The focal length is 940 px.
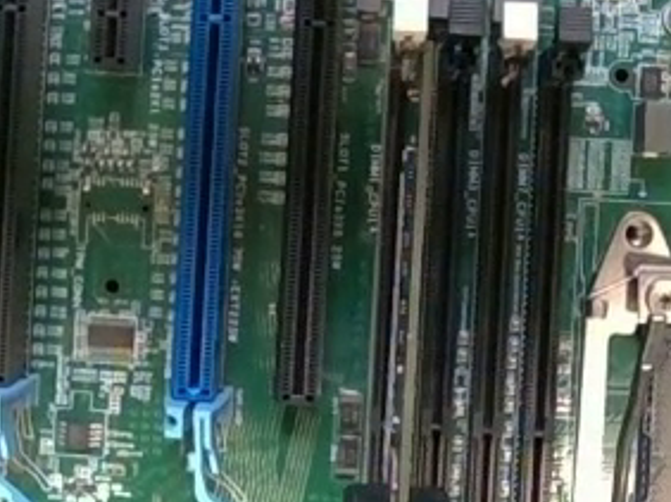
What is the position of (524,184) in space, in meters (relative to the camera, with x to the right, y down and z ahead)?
(0.039, -0.014, 0.192)

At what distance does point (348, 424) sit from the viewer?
0.651 ft

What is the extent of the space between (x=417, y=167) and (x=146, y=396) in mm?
74

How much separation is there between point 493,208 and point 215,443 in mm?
73

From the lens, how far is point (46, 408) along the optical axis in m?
0.199

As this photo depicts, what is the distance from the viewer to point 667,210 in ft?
0.636

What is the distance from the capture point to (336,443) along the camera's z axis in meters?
0.199

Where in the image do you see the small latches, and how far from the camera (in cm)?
(412, 20), 17.3 cm

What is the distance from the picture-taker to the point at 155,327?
0.647 feet

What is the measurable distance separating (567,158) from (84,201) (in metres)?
0.100

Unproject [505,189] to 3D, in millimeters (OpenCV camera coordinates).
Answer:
(35, -13, 191)

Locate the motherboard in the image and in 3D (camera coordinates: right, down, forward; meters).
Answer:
(113, 270), at (-0.046, 0.004, 0.196)

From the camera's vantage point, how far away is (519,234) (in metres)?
0.193

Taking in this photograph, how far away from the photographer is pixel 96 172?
0.195 metres

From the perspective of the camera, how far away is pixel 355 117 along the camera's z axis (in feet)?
0.634

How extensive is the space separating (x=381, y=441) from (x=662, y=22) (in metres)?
0.104
